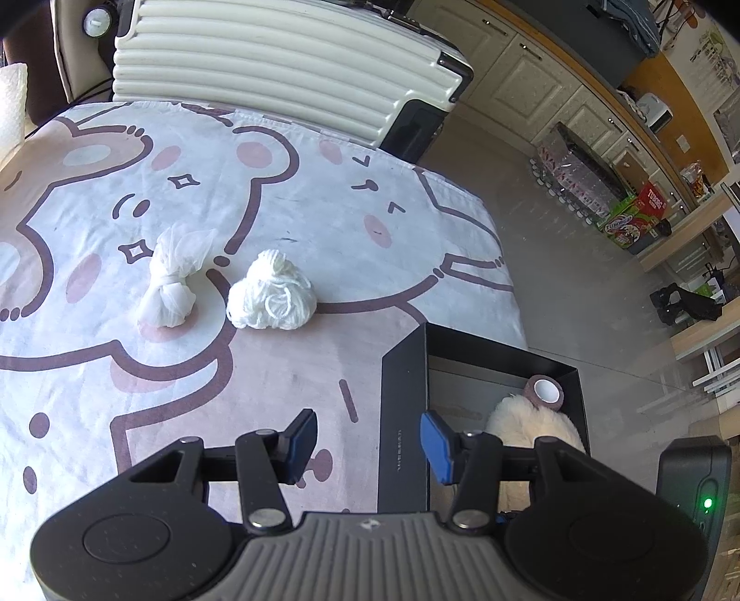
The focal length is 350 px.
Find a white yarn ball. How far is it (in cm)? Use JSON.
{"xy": [276, 295], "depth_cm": 23.8}
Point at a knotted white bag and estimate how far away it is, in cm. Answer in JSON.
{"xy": [181, 251], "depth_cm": 21.8}
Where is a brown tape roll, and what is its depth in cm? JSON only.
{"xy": [543, 391], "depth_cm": 31.3}
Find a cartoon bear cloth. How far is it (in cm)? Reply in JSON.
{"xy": [397, 249], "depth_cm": 37.2}
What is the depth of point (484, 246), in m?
0.450
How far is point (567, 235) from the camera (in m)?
1.059
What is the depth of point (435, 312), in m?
0.352
